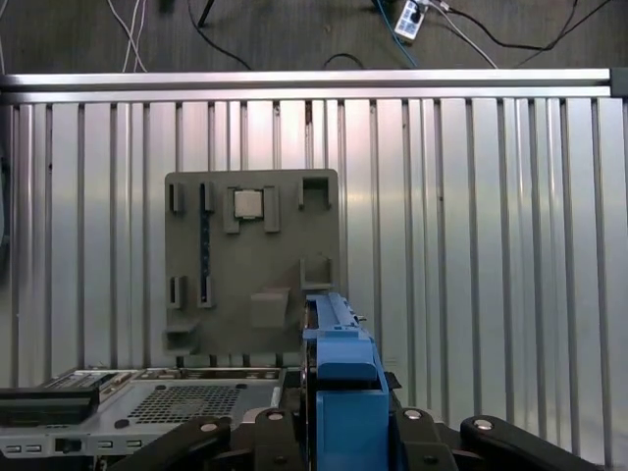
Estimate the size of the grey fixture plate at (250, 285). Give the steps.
True span: about 21.7 cm
Edge pixels: (250, 171), (250, 354)
Span in pixels = 354 - 171 = 183 px
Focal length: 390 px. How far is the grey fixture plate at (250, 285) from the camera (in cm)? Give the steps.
Distance from the camera = focal length * true span / span in pixels = 390 * 21.7 / 183 = 46.2 cm
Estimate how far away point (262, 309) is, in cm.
32.6
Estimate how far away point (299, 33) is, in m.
1.337
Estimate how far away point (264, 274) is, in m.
0.462
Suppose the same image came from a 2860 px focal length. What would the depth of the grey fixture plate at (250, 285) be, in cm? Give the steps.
Distance from the camera = focal length * true span / span in pixels = 2860 * 21.7 / 183 = 339.1 cm
